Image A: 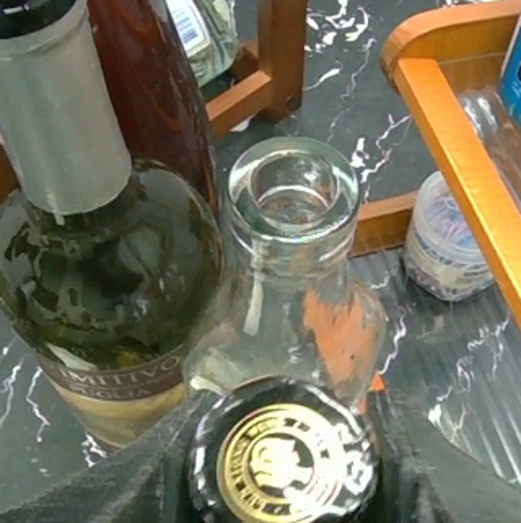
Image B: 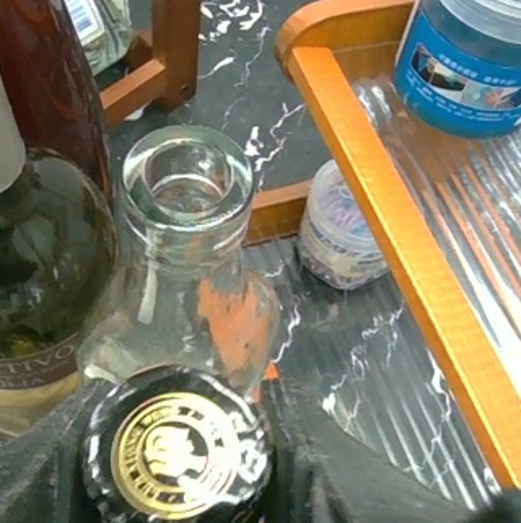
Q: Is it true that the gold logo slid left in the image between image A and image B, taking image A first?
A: yes
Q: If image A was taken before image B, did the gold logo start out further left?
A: no
